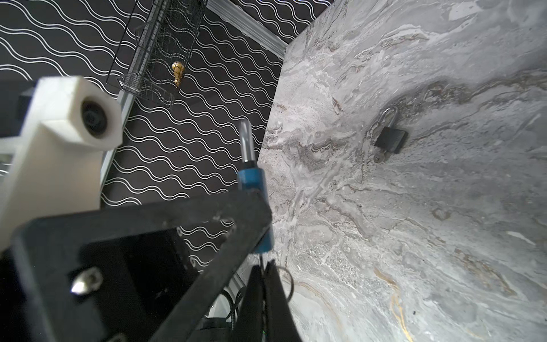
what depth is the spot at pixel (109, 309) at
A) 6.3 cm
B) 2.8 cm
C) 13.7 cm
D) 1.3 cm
A
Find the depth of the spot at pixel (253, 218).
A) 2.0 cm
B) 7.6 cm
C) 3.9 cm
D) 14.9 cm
B
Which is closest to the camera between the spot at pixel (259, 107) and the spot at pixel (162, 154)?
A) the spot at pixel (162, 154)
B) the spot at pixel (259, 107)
A
